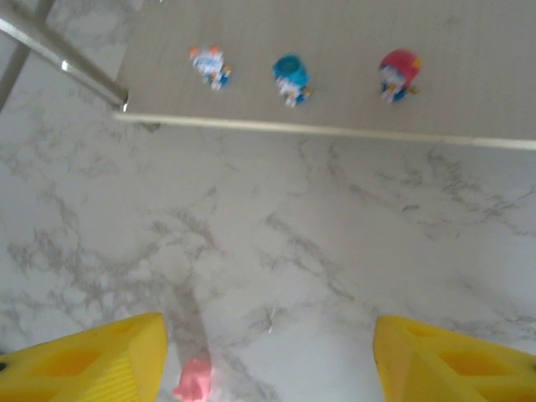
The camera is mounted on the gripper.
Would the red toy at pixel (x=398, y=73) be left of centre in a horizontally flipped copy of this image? yes
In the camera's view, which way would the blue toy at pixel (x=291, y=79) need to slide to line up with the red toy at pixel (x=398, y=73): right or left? right
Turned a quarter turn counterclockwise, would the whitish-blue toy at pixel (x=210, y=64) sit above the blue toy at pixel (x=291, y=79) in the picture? no
